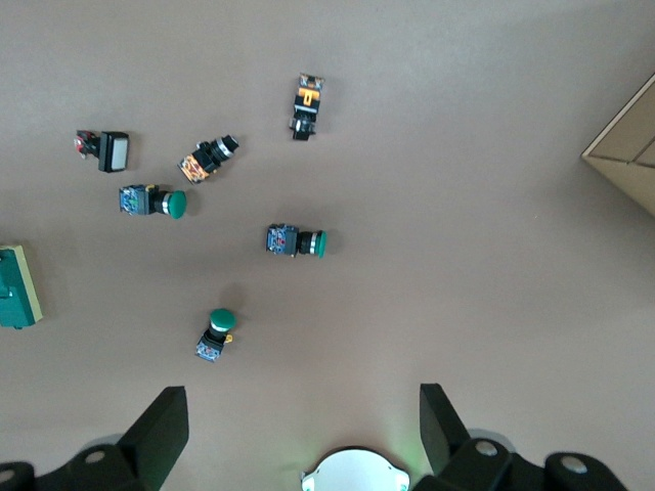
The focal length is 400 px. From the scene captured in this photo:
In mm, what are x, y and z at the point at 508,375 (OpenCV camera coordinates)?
(283, 205, 626)

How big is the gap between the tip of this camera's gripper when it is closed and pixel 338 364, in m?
0.479

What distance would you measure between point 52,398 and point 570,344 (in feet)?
2.779

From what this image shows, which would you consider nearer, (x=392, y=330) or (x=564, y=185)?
(x=564, y=185)

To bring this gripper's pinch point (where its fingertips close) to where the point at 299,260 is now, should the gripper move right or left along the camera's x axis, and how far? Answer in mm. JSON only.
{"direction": "left", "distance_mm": 33}

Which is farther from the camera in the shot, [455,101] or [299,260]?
[299,260]

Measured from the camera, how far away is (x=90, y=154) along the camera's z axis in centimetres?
52.4

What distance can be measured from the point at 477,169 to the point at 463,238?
0.097 metres

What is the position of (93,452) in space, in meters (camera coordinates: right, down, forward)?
(-0.063, 0.055, 0.104)

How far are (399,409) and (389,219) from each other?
0.327 metres

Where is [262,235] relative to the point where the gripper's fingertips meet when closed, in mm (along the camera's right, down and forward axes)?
(-84, -76, 393)

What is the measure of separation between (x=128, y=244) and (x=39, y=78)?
0.769 ft

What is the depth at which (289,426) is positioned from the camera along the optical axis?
67.0 centimetres

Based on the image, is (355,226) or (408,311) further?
(408,311)

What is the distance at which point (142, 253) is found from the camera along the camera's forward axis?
0.570 meters

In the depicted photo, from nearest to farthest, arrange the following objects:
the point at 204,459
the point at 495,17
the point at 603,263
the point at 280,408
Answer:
the point at 495,17, the point at 603,263, the point at 280,408, the point at 204,459

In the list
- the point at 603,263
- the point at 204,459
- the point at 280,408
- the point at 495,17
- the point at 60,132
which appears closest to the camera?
the point at 495,17

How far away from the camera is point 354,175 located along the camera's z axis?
52.6 centimetres

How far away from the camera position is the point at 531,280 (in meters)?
0.570

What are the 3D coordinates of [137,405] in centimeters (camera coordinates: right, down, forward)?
(-32.5, 26.8, 66.3)

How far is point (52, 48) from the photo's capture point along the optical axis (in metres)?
0.482

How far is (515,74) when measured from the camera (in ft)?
1.574

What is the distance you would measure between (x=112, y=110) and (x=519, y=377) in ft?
2.321

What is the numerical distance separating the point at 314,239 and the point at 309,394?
27.7 cm

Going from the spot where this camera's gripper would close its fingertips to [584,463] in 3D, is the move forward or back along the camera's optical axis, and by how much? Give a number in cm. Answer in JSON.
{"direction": "back", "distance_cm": 7.1}

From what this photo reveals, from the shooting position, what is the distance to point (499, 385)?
63.2cm

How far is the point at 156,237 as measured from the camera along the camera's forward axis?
1.844ft
